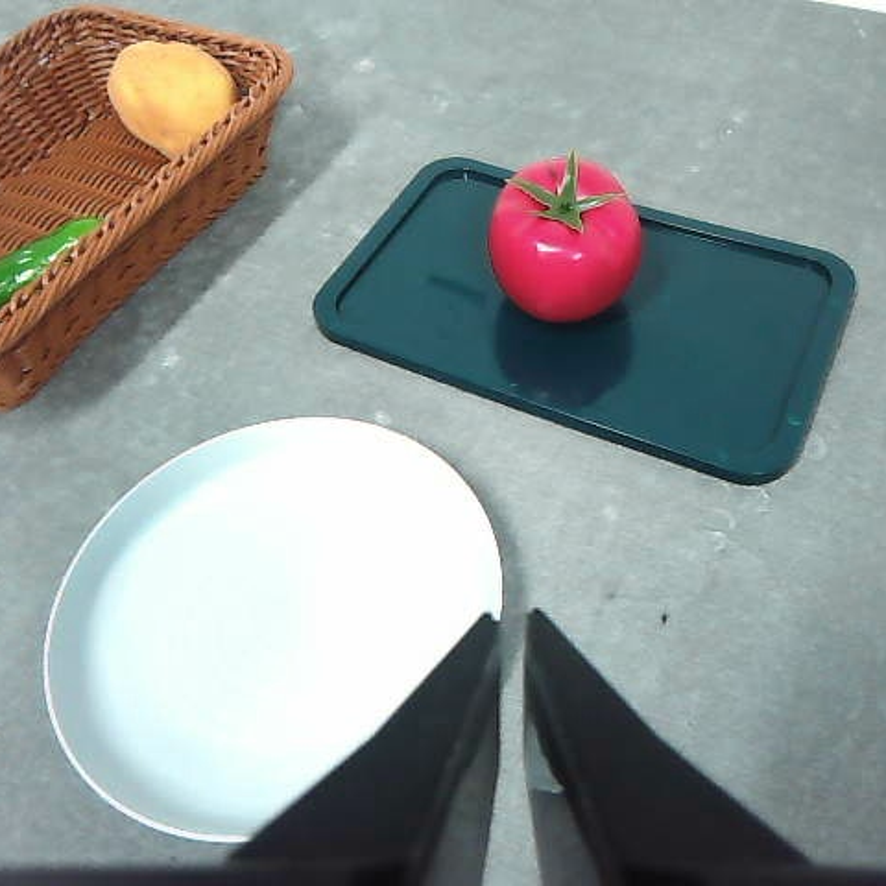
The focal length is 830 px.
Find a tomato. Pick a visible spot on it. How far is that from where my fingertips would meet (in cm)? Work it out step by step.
Where the fingertips would meet: at (514, 640), depth ≈ 12.3 cm
Tomato: at (563, 226), depth ≈ 39.7 cm
Ahead = object depth - fingertip depth = 39.7 - 12.3 = 27.4 cm
Right of the fingertips ≈ 2.6 cm
Down from the fingertips ≈ -13.2 cm
Total distance = √(ahead² + right² + down²) = √(27.4² + 2.6² + (-13.2)²) = 30.5 cm
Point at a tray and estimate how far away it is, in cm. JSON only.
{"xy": [700, 373], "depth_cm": 42.2}
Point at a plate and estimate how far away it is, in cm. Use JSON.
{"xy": [261, 600], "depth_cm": 36.0}
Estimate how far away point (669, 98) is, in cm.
56.8
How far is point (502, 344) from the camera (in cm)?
44.0
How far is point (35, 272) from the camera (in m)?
0.450
